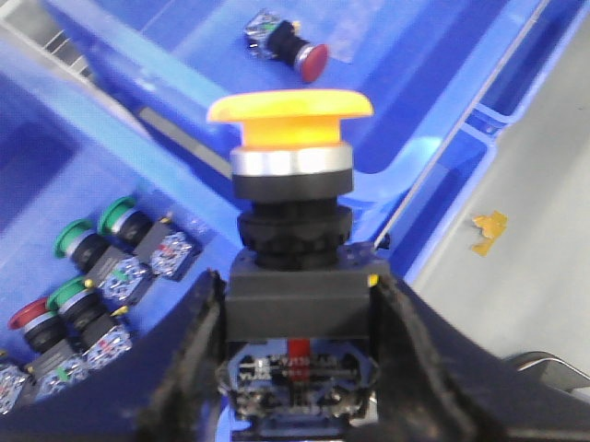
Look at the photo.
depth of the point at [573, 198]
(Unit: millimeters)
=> The point at [573, 198] sits about 1117 millimeters away.
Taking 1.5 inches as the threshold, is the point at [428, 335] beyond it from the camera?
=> Yes.
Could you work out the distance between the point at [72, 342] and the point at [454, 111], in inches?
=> 12 inches or so.
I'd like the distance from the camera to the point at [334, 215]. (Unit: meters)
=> It's 0.11 meters away.
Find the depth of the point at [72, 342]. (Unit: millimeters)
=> Somewhere near 343 millimeters.
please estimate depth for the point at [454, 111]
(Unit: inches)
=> I'd estimate 10 inches.
